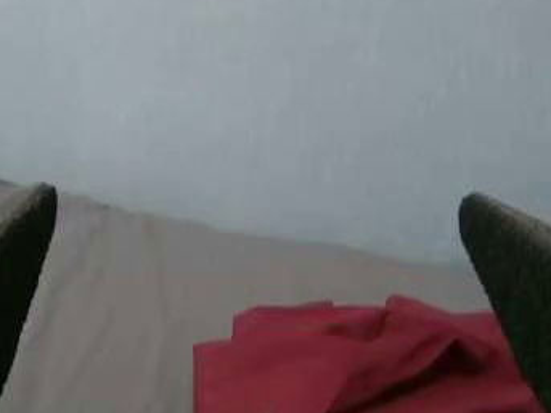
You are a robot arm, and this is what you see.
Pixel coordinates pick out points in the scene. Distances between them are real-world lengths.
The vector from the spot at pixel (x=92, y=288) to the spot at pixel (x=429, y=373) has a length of 0.354 meters.
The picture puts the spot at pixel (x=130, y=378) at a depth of 0.461 meters.
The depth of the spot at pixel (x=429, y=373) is 0.406 meters.
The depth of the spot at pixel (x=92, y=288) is 0.560 meters.
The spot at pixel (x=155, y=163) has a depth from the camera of 0.775 meters.
